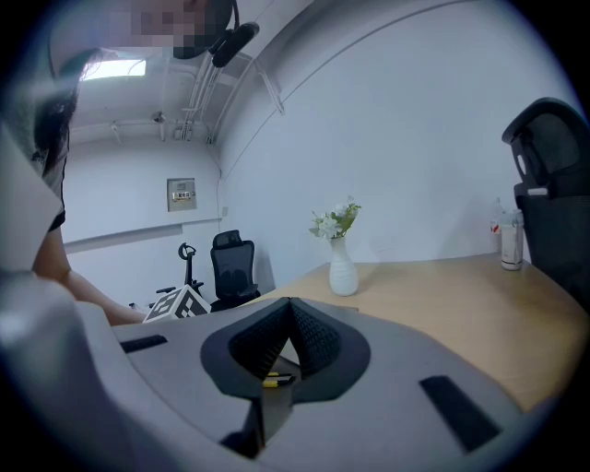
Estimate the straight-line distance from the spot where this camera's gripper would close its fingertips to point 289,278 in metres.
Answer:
1.234

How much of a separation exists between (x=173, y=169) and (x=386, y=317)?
297.1 centimetres

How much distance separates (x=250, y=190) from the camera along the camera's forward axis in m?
1.549

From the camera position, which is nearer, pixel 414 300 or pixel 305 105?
pixel 414 300

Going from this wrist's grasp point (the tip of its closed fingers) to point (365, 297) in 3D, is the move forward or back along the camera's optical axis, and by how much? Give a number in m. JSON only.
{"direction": "forward", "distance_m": 0.284}

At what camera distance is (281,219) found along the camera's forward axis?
47.75 inches

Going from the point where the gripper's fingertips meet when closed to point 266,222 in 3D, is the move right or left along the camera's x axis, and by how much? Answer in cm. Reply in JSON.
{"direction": "left", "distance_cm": 26.2}

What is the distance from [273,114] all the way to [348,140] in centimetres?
86.4

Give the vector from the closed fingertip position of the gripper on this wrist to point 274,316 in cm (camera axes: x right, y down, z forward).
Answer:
(-0.5, 0.2, -2.5)

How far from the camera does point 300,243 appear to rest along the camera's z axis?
42.72 inches

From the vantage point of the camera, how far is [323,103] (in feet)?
2.364

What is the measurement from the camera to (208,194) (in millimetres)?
2154

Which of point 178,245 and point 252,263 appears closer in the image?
point 252,263

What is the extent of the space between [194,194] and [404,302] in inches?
107.45

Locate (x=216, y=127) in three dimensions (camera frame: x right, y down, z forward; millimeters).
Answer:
(-1340, -1816, 1894)

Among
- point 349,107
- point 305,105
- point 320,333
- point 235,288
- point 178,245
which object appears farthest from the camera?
point 178,245

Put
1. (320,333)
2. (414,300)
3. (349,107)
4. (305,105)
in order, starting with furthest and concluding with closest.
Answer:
(305,105) → (349,107) → (414,300) → (320,333)

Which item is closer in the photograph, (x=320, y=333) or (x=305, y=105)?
(x=320, y=333)

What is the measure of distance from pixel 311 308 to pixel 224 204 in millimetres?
2525

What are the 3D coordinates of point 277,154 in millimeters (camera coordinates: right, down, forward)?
(-143, -683, 1123)

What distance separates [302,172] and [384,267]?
0.798 meters

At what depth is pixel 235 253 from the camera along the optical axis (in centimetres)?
136.0

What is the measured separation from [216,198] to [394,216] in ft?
8.273

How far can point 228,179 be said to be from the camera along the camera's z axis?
6.644ft

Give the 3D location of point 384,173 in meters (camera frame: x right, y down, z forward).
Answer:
(0.448, -0.286, 0.580)

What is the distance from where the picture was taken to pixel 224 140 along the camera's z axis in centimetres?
199.9

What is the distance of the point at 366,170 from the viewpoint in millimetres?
644
